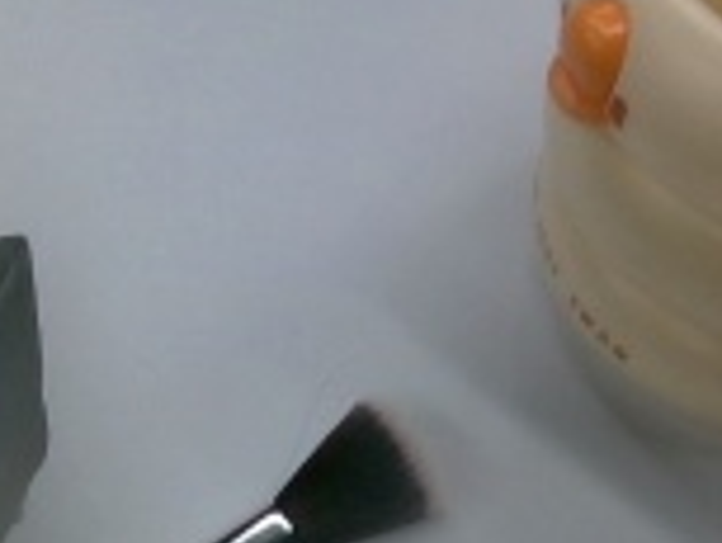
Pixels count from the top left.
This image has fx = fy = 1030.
Could you check which is nearer to the camera, the surface at x=389, y=214 or the surface at x=205, y=479? Answer in a sentence.
When the surface at x=389, y=214 and the surface at x=205, y=479 are compared by distance to the camera, the closer is the surface at x=205, y=479.
Could you check which is nearer to the camera, the surface at x=58, y=432 or the surface at x=342, y=21? Answer in a sentence.
When the surface at x=58, y=432 and the surface at x=342, y=21 are compared by distance to the camera, the closer is the surface at x=58, y=432.
Could you check which is nearer to the camera, the surface at x=379, y=517 or the surface at x=209, y=40? Answer in a sentence.
When the surface at x=379, y=517 and the surface at x=209, y=40 are compared by distance to the camera, the closer is the surface at x=379, y=517.
Give me the depth of the surface at x=592, y=403. Answer in a sentence.
The surface at x=592, y=403 lies at roughly 22.5 cm from the camera.
